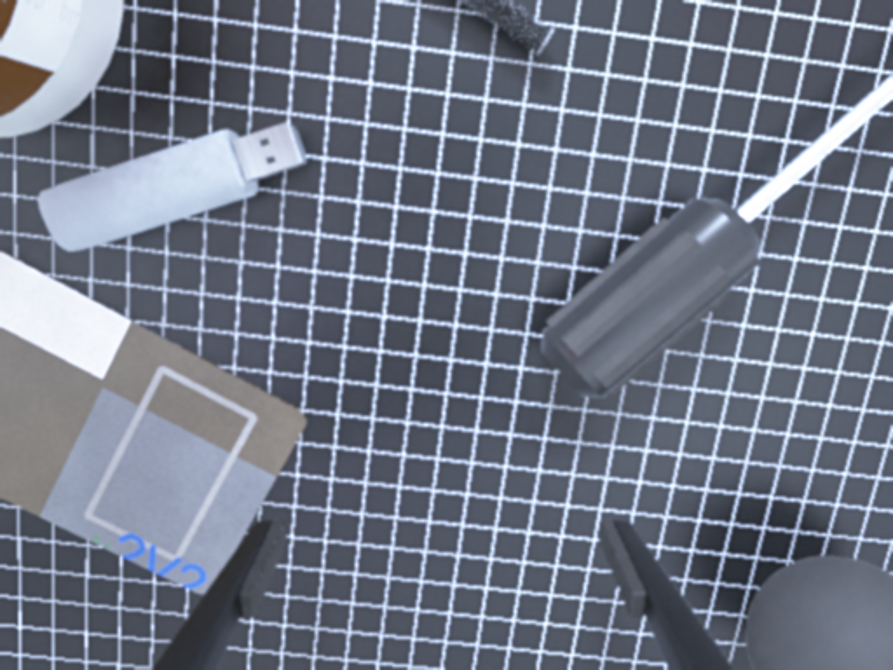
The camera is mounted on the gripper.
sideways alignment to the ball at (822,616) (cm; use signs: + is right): 7.7
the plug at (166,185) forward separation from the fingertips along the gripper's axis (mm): 14
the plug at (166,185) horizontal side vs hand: left
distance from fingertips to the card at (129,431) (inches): 3.0
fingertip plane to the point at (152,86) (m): 0.028
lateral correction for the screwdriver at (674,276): right
